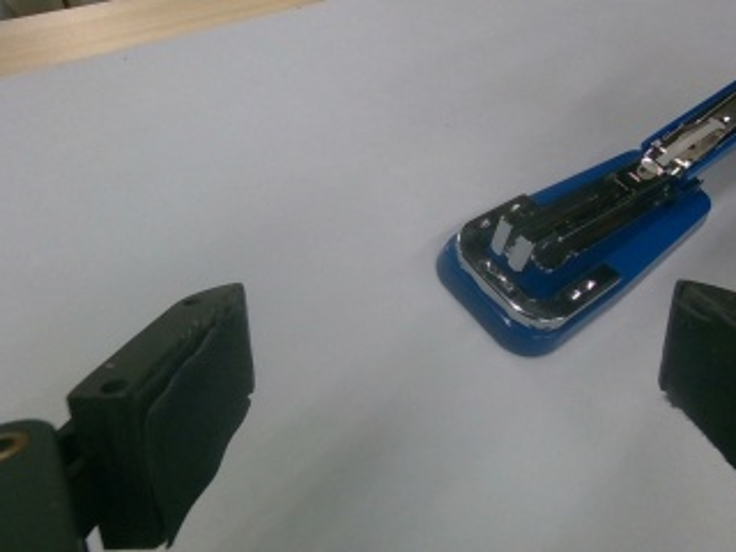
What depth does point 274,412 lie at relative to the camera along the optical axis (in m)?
0.16

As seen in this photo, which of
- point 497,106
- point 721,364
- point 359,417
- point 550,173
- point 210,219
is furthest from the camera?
point 497,106

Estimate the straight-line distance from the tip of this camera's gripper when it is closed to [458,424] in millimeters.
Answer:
64

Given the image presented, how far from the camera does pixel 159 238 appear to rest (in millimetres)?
202

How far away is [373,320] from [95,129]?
0.531ft

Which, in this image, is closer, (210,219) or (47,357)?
(47,357)

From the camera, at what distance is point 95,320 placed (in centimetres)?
17.8

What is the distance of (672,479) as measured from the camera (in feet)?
0.50

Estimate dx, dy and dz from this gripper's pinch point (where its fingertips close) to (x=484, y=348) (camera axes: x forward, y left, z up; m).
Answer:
(0.066, -0.024, -0.019)

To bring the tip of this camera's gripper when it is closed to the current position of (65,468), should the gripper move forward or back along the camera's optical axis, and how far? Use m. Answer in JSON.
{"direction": "back", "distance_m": 0.049}

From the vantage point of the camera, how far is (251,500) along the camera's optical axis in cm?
14.5

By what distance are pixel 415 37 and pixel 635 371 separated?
24.0cm

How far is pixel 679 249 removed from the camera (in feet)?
0.70

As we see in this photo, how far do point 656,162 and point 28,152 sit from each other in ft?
0.88

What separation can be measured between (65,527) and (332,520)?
0.330ft

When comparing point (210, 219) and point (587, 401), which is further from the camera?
point (210, 219)

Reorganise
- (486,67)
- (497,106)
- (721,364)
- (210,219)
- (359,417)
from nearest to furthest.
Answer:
(721,364) → (359,417) → (210,219) → (497,106) → (486,67)

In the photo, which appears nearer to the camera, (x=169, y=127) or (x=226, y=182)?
(x=226, y=182)

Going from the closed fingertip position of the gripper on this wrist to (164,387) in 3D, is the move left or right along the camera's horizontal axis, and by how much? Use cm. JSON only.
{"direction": "left", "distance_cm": 4.7}

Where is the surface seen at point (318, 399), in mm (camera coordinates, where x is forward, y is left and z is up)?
(164, 16, -40)

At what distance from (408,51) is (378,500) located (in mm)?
256

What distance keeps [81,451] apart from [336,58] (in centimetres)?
26.8

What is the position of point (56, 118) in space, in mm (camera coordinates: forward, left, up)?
(242, 144, 73)

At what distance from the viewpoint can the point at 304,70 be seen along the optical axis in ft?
0.92

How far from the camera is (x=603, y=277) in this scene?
0.594ft

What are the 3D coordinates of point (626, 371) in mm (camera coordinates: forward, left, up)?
(175, -95, -35)

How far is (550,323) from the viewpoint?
0.558 feet
